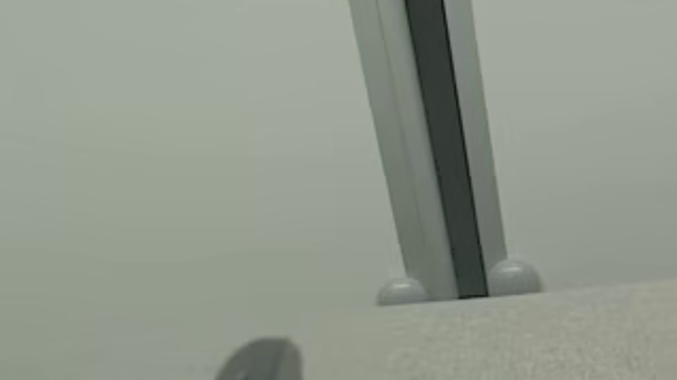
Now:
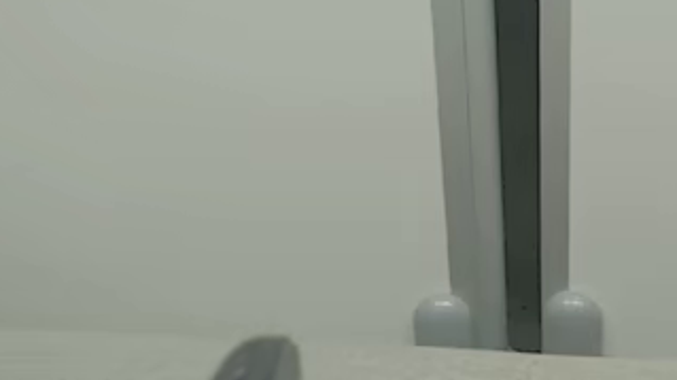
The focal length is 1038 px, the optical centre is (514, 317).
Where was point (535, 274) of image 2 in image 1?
[477, 250]
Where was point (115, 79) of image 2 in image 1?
[86, 125]
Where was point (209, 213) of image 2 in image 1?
[183, 232]
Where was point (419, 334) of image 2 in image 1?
[381, 314]
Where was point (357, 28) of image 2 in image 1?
[292, 55]
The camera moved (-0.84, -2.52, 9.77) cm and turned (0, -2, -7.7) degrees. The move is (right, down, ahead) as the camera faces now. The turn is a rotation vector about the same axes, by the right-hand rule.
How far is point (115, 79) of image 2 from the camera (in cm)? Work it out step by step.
In image 1: (86, 125)
Lens distortion: small
Corrected for the turn = (86, 125) rotated by (0, 2, 7.7) degrees = (157, 75)
Shift in x = 157 − 115 = 42 px
Pixels from centre = 157 − 514 = -357 px
Depth = (focal length × move right − pixels from centre × move ahead) / shift = (1038 × (-0.84) − (-357) × 9.77) / 42 = (-871.92 − (-3487.89)) / 42 = 2615.97 / 42 = 62.3 cm
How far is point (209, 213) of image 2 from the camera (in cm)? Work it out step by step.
In image 1: (183, 232)
Lens distortion: small
Corrected for the turn = (183, 232) rotated by (0, 2, 7.7) degrees = (237, 192)
Shift in x = 237 − 209 = 28 px
Pixels from centre = 237 − 514 = -277 px
Depth = (focal length × move right − pixels from centre × move ahead) / shift = (1038 × (-0.84) − (-277) × 9.77) / 28 = (-871.92 − (-2706.29)) / 28 = 1834.37 / 28 = 65.5 cm
